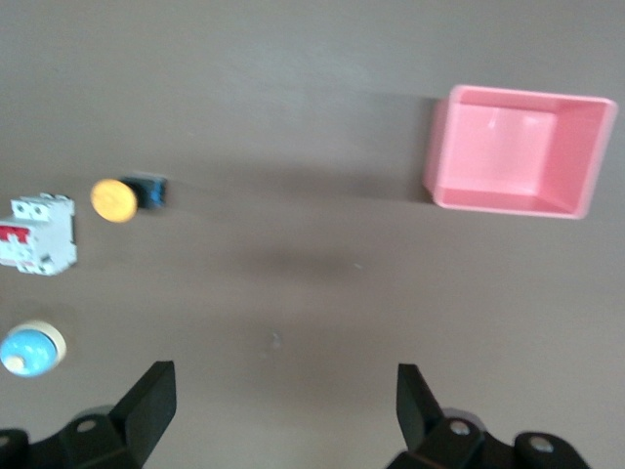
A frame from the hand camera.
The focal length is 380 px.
For alignment with the yellow cap at (113, 199), what lateral step should the arm take? Report lengths in cm. Format: JSON Use signs: + is left.
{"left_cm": 17.1}
What left-right shift would put the TCP in line with the pink box at (518, 151)? Report lengths in cm. Format: JSON Count left as positive.
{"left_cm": -23.6}
Along the gripper's pointing direction, would the yellow cap at (113, 199) lie beyond a 40cm advance? Format: JSON
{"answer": false}
Find the depth of the pink box at (518, 151). Report lengths in cm. Format: JSON
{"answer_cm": 41.1}
How far should the fingers shift up or down, in the wrist frame, to be in line with the pink box at (518, 151)? Report lengths in cm. Format: JSON Count down as positive.
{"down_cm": -12.2}
